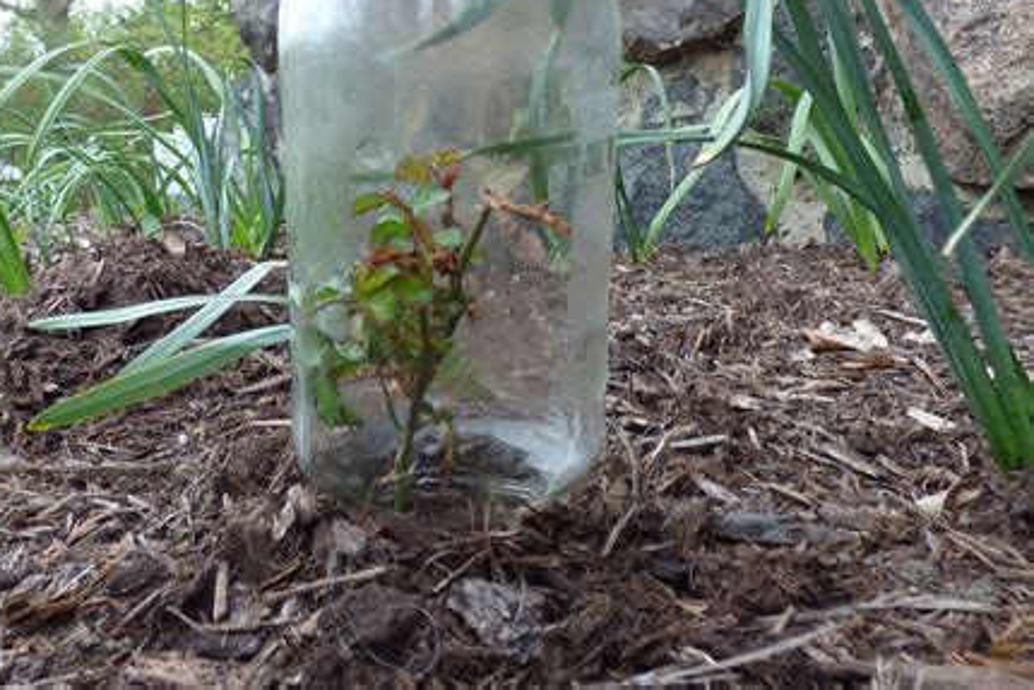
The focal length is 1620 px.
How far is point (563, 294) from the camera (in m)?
0.747
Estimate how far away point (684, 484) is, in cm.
77.6
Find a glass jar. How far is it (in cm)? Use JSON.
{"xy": [448, 215], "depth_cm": 66.0}
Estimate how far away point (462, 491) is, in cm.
72.0
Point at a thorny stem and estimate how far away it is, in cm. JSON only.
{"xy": [431, 366], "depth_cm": 67.8}
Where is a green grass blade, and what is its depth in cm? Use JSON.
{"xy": [157, 378], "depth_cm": 70.0}
